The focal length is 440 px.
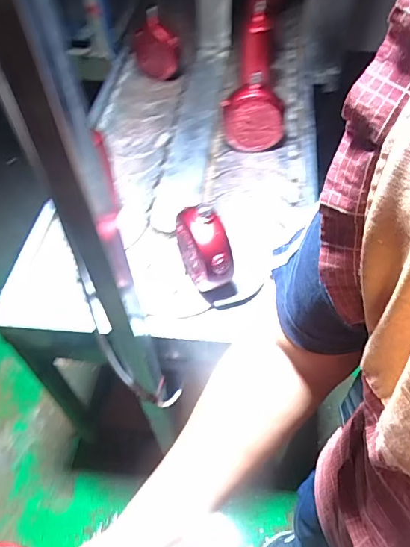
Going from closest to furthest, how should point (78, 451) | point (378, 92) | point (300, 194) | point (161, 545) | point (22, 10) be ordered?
point (378, 92)
point (22, 10)
point (161, 545)
point (300, 194)
point (78, 451)

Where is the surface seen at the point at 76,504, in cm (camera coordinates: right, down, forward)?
(-33.8, 60.9, 112.3)

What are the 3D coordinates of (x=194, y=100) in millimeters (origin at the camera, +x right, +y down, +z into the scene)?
(-25, -429, 1140)

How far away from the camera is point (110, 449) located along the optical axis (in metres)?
1.289

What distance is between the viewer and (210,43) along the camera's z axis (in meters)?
1.352

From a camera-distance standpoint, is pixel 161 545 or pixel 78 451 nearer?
pixel 161 545

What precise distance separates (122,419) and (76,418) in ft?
0.410

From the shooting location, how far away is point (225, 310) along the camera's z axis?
745 mm

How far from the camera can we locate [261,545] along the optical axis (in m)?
1.071

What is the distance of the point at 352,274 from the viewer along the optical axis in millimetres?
257

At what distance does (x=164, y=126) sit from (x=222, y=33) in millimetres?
488

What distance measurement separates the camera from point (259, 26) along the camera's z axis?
1074 millimetres

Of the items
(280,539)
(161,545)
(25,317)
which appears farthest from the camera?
(280,539)

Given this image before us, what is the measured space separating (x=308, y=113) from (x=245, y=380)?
887mm

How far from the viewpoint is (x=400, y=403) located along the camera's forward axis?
20.9 cm

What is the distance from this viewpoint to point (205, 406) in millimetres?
381

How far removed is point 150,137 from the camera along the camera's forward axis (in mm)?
1062

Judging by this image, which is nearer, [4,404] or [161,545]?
[161,545]

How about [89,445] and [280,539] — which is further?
[89,445]

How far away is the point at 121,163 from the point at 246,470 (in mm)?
791

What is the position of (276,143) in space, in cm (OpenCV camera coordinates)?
(16.3, -29.1, 102.3)

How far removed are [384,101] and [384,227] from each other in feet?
0.186

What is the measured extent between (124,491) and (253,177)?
882 millimetres
